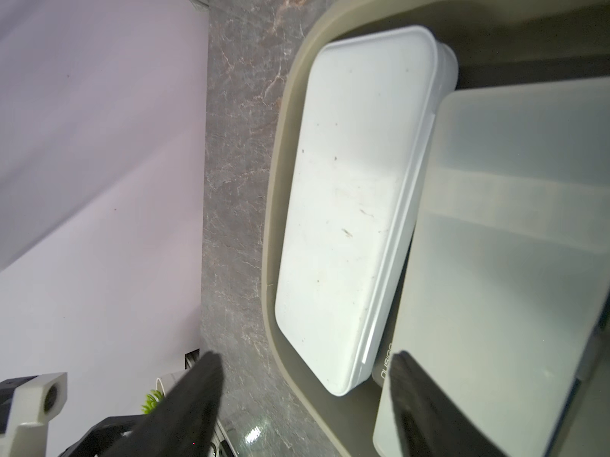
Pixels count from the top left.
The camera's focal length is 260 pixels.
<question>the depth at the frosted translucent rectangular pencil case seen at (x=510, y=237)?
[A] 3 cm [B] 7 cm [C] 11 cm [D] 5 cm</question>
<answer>C</answer>
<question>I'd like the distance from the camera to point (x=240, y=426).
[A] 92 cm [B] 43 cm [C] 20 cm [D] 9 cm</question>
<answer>B</answer>
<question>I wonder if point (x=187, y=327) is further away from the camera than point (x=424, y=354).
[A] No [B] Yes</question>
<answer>B</answer>
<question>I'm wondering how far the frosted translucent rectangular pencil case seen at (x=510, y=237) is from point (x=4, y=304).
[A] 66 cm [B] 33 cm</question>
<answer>A</answer>
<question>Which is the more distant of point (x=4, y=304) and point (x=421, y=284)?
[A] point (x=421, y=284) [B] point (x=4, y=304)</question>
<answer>B</answer>
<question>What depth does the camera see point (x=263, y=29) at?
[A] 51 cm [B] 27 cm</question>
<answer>B</answer>
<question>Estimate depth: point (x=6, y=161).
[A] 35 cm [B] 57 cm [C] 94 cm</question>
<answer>A</answer>
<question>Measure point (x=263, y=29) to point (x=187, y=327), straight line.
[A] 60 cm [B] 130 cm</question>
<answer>A</answer>
